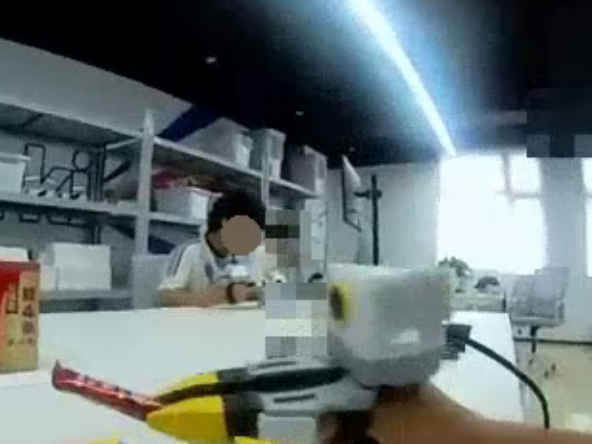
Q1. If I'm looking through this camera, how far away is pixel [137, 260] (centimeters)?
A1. Roughly 216.2 cm.

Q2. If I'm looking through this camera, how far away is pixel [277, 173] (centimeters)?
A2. Roughly 434.8 cm.

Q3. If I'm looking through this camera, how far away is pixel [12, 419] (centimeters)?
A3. Roughly 30.8 cm.

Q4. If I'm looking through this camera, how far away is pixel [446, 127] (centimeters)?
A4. Roughly 497.0 cm.

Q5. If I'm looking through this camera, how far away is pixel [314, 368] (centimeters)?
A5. Roughly 26.0 cm.

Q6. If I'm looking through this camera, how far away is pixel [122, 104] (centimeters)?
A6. Roughly 326.6 cm.

